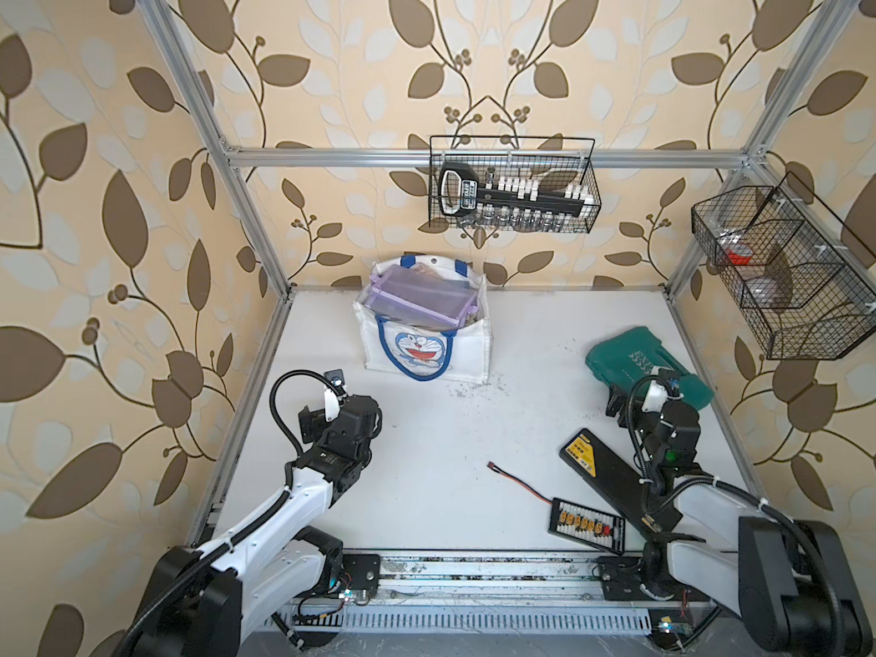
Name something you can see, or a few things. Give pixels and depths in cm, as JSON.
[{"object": "aluminium frame", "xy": [389, 577], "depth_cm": 76.4}, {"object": "black charger board", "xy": [578, 524], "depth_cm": 79.8}]
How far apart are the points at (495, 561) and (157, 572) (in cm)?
56.5
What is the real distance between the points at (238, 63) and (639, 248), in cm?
105.9
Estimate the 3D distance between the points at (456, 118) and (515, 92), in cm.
13.2
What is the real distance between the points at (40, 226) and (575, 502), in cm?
97.8
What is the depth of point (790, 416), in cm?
85.1
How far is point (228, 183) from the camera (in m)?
0.972
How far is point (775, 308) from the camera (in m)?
0.877
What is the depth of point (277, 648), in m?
0.693
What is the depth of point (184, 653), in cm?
40.0
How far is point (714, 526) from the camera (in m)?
0.547
